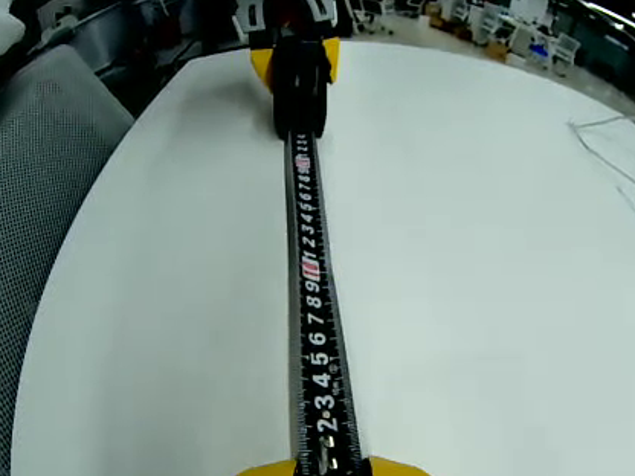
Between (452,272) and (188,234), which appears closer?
(452,272)

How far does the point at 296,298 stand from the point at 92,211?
0.662 ft

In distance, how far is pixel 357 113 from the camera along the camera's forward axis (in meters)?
0.291

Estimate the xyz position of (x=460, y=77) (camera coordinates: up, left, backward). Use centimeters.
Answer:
(24.4, -19.8, -39.6)

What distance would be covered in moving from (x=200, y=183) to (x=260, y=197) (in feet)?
0.177

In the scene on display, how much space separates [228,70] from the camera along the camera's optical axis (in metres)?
0.448

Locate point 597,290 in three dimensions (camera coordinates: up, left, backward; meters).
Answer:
(-0.026, -0.197, -0.163)

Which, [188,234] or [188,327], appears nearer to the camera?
[188,327]

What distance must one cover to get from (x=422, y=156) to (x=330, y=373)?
0.612 feet

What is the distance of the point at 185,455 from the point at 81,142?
0.344 m

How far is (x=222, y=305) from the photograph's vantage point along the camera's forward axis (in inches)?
6.23

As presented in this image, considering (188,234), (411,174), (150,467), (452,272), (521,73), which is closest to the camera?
(150,467)

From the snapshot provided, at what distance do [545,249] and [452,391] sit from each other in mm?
131

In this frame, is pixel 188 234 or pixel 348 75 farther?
pixel 348 75

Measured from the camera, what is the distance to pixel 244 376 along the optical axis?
134 mm

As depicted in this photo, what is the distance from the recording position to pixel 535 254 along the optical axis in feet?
0.597

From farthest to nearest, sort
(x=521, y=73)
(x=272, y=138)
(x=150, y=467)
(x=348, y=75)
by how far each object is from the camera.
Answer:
(x=521, y=73)
(x=348, y=75)
(x=272, y=138)
(x=150, y=467)

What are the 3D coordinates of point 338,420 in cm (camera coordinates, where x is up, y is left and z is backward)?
(-7.2, -0.8, -11.4)

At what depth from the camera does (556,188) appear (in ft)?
0.765

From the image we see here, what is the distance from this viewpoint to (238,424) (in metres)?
0.119

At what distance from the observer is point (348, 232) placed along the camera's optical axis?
19.0 cm

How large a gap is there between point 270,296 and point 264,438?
71mm

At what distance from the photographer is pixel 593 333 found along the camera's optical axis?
0.142 m
